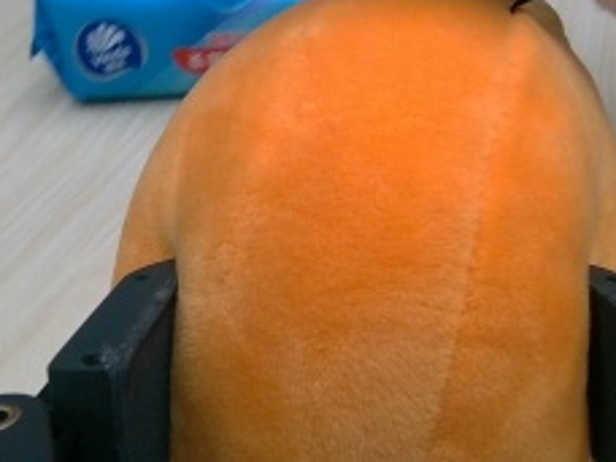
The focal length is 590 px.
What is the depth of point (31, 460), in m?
0.057
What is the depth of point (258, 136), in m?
0.080
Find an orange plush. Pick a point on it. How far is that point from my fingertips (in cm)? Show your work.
Where the fingertips would meet: at (368, 298), depth ≈ 11.4 cm
Orange plush: at (379, 198), depth ≈ 7.4 cm
Forward = object depth − fingertip depth = 7.4 − 11.4 = -4.0 cm
Right of the fingertips ≈ -0.2 cm
Down from the fingertips ≈ -1.5 cm
Straight-line distance = √(forward² + right² + down²) = √((-4.0)² + (-0.2)² + (-1.5)²) = 4.3 cm
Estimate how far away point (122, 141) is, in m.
0.287
